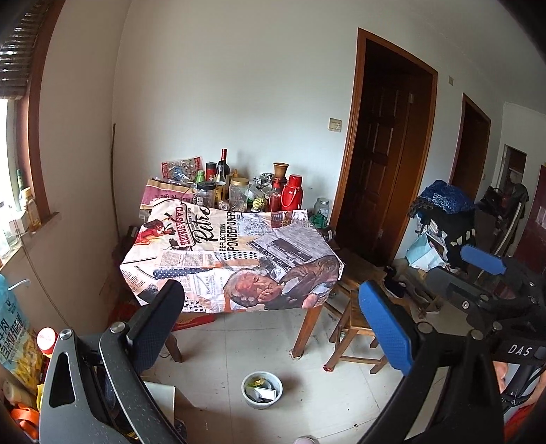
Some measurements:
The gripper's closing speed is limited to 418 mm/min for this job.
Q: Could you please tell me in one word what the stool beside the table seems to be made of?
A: Wood
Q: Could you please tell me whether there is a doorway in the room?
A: Yes, there is a doorway in the room.
Q: From the camera, how far is the newspaper-print cloth near 229,255?
A: 28.7 inches
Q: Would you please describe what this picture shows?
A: Black gripper fingers reach into a room with a table covered in a printed cloth, jars and bottles behind it, a stool beside it and a white bowl on the tiled floor.
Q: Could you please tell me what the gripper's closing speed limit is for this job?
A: The gripper's closing speed limit is 418 mm/min.
Q: what is distance of the table near 306,332 to the camera
A: 37.5 inches
